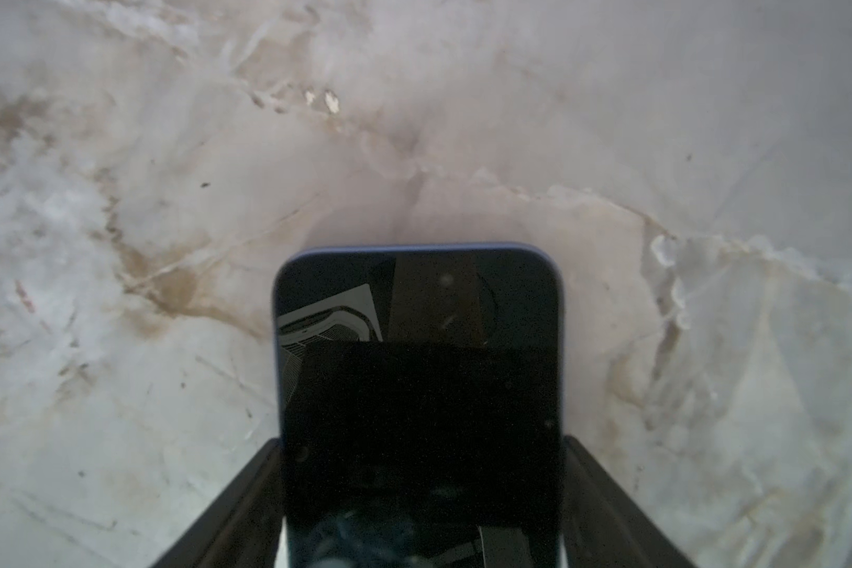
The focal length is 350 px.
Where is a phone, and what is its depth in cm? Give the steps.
Location: (420, 335)
Edges: (279, 410), (560, 407)
Apparent size = √((560 - 279)² + (410 - 407)²) = 281 px
True size ≈ 6.8 cm
Distance from the camera = focal length × true size / apparent size = 350 × 6.8 / 281 = 8.5 cm
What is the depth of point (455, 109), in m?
0.09
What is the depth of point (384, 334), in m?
0.09
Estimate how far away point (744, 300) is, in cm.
9.4
